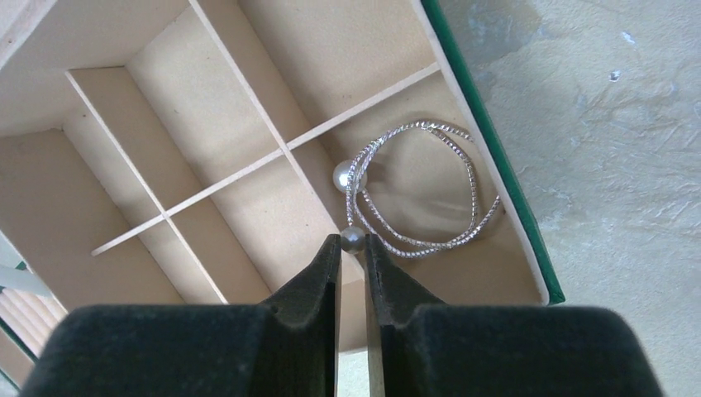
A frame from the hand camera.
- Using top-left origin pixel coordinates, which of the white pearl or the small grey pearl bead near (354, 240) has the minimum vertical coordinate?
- The white pearl.
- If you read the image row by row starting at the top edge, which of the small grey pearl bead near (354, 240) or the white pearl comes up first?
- The white pearl.
